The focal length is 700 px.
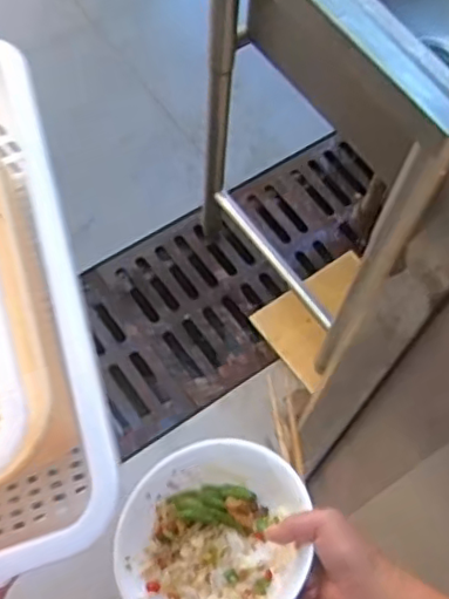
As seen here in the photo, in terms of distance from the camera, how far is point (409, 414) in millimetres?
689

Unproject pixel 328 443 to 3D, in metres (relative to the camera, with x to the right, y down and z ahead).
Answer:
(0.143, 0.197, 0.928)

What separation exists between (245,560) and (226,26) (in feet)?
2.80

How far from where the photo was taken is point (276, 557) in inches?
22.61

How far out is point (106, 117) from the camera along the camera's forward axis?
1906 millimetres

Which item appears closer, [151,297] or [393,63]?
[393,63]

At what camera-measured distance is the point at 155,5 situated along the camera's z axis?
1.92m

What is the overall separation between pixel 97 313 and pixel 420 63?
90.2 cm

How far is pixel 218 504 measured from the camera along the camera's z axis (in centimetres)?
61.4

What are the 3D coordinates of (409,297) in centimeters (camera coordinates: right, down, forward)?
(15.4, -0.1, 57.6)

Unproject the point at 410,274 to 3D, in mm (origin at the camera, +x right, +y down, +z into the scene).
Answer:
(150, -19, 560)

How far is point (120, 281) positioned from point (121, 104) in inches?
22.14

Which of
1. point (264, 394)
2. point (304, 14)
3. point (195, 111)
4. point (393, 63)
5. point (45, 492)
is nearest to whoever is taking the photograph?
point (45, 492)

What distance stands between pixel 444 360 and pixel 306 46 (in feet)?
1.90

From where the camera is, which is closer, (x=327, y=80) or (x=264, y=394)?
(x=327, y=80)

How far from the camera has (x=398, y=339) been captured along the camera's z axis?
0.62 meters

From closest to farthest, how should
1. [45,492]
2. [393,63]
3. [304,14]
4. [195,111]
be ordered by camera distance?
1. [45,492]
2. [393,63]
3. [304,14]
4. [195,111]

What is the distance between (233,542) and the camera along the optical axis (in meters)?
0.60

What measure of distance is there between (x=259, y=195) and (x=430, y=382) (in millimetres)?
1180

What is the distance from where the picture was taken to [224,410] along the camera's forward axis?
151.7 centimetres

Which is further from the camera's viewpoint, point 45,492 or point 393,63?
point 393,63

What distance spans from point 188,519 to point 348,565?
0.16 m

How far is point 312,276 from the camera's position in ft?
5.52
